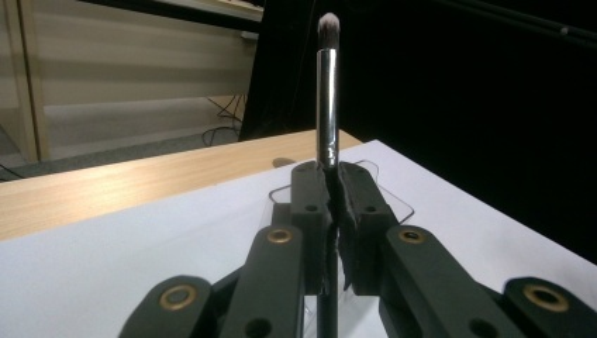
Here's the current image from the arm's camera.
the brush @ (327, 106) camera distance: 9.0 cm
pixel (331, 131) camera distance: 9.0 cm
pixel (458, 200) camera distance: 50.8 cm
pixel (389, 252) camera distance: 6.7 cm
pixel (462, 166) camera distance: 114.4 cm
pixel (516, 24) camera distance: 95.1 cm
